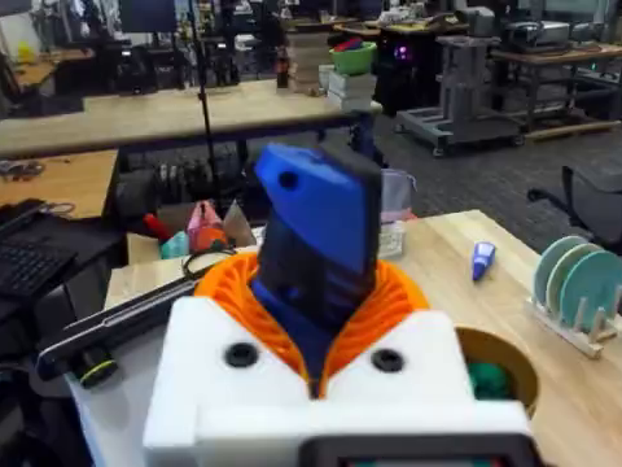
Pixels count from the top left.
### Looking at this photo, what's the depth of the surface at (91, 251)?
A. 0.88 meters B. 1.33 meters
A.

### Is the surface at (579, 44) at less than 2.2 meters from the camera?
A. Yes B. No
B.

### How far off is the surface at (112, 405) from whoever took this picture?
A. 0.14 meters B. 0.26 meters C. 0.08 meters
B.

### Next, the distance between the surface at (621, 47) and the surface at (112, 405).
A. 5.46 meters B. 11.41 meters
A.

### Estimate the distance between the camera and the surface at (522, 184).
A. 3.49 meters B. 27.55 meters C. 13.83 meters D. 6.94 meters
A.

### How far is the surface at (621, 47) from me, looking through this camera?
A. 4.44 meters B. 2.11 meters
A.

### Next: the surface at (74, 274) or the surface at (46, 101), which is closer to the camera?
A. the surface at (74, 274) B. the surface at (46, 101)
A.

